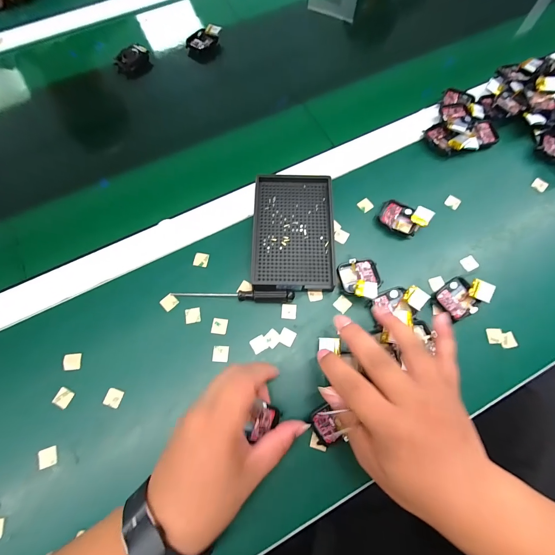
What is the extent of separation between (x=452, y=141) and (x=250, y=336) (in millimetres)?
351

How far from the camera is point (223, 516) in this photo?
0.680 feet

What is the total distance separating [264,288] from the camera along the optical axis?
0.32 m

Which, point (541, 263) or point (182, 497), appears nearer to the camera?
point (182, 497)

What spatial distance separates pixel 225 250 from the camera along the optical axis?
0.34 m

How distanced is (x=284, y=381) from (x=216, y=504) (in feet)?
0.40

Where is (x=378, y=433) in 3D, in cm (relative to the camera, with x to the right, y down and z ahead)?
(7.2, 11.1, 20.9)

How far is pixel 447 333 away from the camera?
0.828ft

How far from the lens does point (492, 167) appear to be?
38.1cm

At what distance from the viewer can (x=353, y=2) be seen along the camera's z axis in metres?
0.68

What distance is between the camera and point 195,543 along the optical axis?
0.649ft

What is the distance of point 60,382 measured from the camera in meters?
0.30

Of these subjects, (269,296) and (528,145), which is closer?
(269,296)

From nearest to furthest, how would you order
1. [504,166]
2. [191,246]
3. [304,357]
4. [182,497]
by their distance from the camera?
[182,497] → [304,357] → [191,246] → [504,166]

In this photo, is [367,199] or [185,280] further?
[367,199]

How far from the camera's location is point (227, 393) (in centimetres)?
22.1

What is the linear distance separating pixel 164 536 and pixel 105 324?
202 millimetres

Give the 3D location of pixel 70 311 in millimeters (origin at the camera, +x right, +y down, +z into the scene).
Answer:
(-220, 36, 312)

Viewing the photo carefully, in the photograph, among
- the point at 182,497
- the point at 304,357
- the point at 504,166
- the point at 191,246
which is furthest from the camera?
the point at 504,166

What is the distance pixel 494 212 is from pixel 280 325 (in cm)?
30.3

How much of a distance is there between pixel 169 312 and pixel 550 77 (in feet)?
1.85

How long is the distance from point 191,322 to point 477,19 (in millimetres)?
1530

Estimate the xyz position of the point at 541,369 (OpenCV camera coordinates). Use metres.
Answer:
(0.266, 0.093, 0.296)
